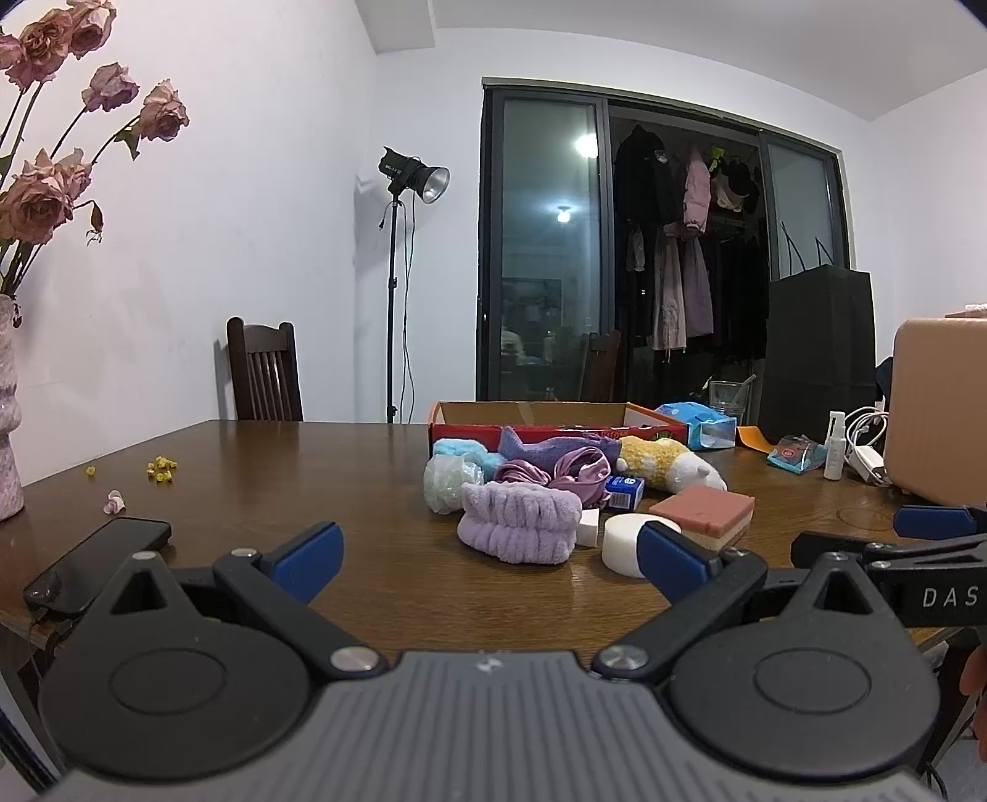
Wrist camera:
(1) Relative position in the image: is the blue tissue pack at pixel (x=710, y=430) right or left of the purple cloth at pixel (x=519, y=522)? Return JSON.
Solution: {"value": "right"}
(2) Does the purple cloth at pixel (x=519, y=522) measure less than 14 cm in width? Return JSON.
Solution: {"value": true}
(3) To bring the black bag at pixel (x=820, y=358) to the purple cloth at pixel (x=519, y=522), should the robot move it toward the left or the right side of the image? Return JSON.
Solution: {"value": "left"}
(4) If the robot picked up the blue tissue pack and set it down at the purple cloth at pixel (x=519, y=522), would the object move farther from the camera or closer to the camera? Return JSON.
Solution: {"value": "closer"}
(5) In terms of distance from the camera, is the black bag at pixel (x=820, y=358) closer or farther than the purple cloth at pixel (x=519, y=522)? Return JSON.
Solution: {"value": "farther"}
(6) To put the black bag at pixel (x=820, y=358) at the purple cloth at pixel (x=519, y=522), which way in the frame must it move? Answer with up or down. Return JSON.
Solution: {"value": "down"}
